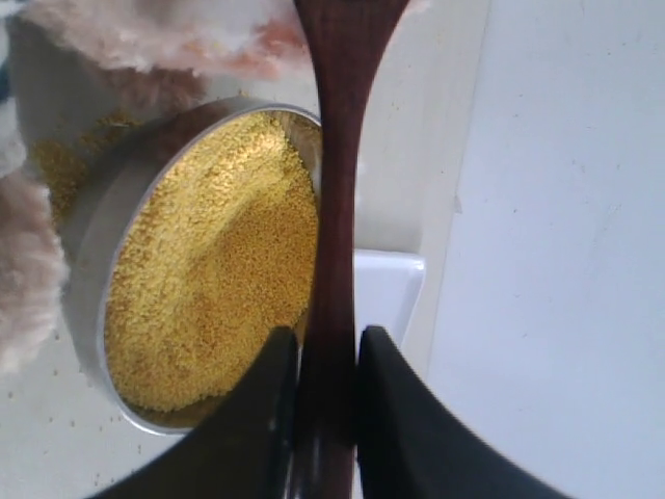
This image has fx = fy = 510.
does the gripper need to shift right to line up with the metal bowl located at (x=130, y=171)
no

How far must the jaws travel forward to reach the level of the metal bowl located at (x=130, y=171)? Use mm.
59 mm

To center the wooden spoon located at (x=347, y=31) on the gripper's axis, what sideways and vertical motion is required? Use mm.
4 mm to the right / 73 mm up

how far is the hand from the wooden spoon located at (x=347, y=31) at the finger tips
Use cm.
7.4 cm

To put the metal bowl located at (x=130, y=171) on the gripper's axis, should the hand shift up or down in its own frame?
up

